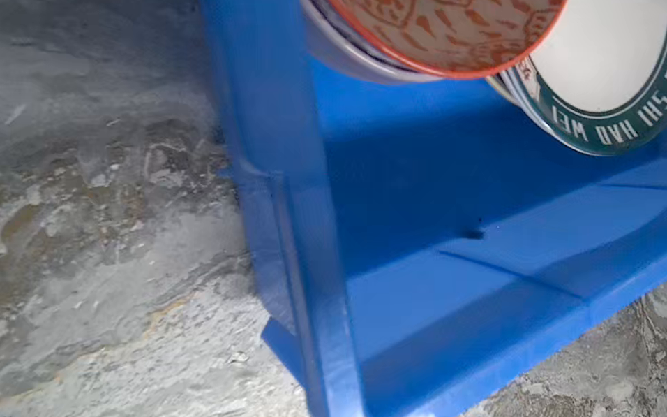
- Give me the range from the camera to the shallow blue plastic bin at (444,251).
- ~9.7 inches
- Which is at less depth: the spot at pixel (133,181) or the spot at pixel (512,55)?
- the spot at pixel (512,55)
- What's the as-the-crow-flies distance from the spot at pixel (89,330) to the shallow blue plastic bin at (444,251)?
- ~6.4 inches
